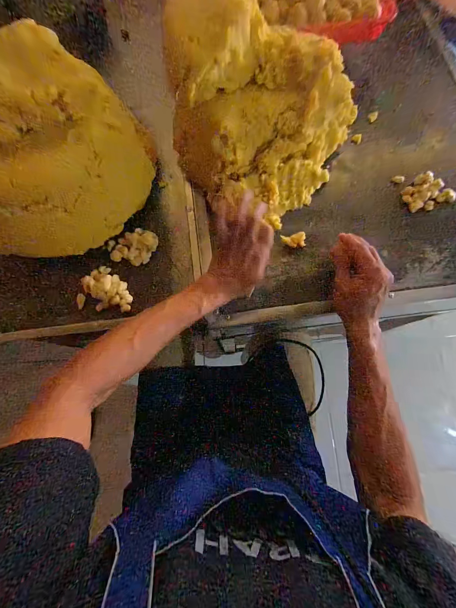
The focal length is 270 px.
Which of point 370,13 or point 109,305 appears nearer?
point 109,305

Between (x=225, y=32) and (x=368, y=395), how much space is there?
536 millimetres

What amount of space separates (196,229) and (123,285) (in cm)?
16.9

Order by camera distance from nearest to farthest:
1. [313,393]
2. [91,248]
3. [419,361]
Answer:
[91,248], [313,393], [419,361]

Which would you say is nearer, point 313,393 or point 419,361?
point 313,393

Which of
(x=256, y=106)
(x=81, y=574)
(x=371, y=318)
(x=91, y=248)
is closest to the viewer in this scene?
(x=81, y=574)

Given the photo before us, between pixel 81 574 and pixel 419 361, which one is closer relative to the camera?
pixel 81 574

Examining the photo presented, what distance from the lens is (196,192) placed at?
52.7 centimetres

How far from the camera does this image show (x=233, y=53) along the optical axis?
1.225 feet

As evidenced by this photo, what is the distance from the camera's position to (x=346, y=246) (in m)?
0.419

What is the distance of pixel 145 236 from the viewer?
48.8 centimetres

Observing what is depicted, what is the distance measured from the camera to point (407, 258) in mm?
465

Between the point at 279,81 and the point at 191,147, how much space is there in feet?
0.607

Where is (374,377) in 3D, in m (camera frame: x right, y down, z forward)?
(0.211, 0.106, 0.386)

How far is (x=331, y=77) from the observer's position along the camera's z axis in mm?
398

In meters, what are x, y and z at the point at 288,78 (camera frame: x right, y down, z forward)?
(0.093, -0.344, 0.408)

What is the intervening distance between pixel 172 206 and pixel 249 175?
15.9cm

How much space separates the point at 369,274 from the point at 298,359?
0.813ft

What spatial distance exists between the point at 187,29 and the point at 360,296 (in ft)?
1.443

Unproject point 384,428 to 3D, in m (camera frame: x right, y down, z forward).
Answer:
(0.217, 0.173, 0.370)

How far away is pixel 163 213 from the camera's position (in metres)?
0.514

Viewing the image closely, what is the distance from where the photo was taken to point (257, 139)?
45.0 centimetres

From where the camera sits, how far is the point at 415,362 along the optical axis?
1.228 m
